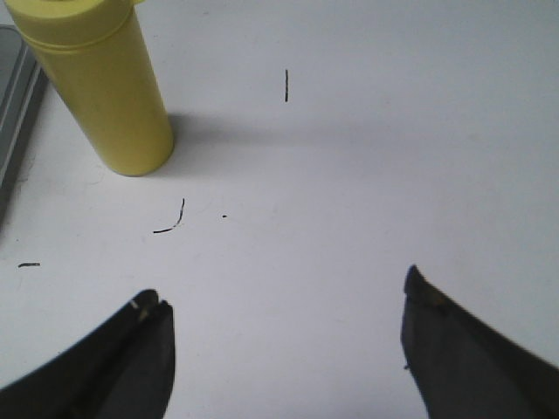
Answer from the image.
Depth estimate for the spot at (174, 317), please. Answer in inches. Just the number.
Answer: 12.2
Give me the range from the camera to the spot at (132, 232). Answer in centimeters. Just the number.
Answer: 33.6
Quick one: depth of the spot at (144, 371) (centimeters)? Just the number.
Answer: 9.6
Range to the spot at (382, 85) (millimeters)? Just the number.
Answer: 408
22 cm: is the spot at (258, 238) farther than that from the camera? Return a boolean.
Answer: True
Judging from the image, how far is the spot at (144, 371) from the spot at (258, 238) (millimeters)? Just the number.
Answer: 241
